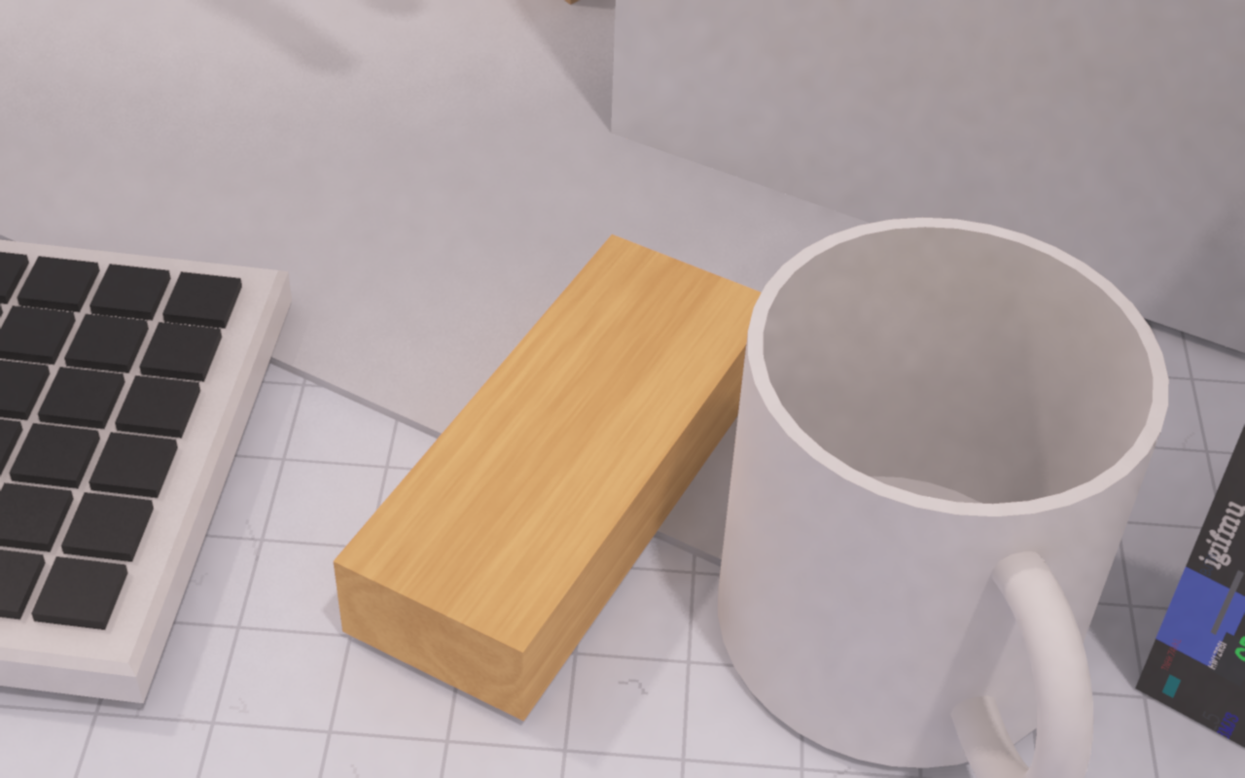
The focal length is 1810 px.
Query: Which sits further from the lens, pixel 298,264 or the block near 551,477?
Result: pixel 298,264
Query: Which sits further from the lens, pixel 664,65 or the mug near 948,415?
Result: pixel 664,65
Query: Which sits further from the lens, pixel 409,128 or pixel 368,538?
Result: pixel 409,128
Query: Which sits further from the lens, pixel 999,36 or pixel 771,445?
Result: pixel 999,36
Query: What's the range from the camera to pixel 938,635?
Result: about 35.7 centimeters
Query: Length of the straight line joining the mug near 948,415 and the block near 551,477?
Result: about 9.5 centimeters
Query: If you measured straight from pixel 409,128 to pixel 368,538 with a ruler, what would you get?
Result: about 18.0 centimeters
